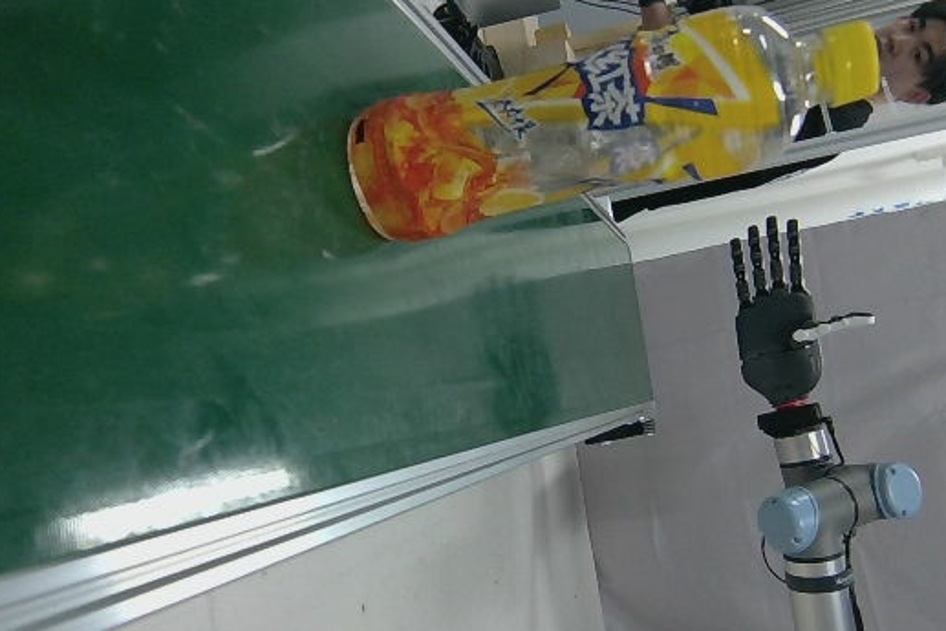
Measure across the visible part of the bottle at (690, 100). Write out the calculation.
Real span ≈ 21.7 cm
Opposite edges: (358, 193), (874, 50)
Apparent span = √((874 - 358)² + (193 - 50)²) = 535 px
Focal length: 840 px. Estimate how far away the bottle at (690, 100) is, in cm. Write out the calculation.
Distance from the camera = focal length × real span / apparent span = 840 × 21.7 / 535 = 34.1 cm
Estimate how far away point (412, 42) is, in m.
0.477
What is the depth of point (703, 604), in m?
1.576
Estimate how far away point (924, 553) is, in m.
1.475
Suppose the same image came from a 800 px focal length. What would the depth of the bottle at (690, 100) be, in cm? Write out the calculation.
Distance from the camera = focal length × real span / apparent span = 800 × 21.7 / 535 = 32.4 cm
